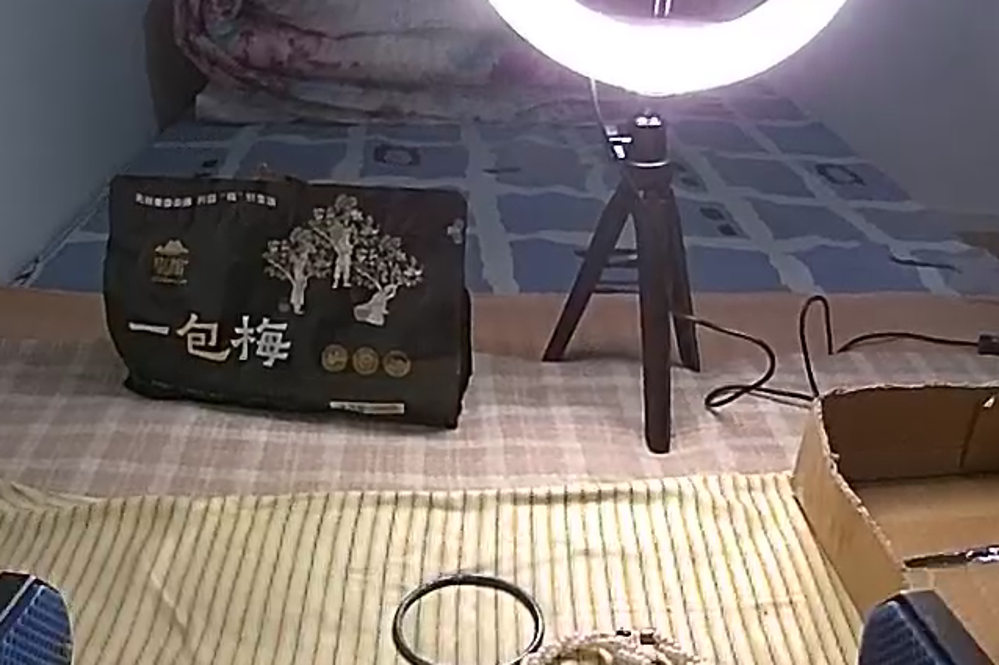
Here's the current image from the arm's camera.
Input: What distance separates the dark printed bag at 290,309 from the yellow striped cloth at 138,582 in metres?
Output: roughly 0.204 m
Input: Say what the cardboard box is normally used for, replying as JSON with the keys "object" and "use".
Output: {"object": "cardboard box", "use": "storing or carrying items"}
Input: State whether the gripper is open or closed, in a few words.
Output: Open, jaws wide apart
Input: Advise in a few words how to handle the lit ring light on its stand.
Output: Hold the stand, keep it upright
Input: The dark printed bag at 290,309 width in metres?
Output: roughly 0.147 m
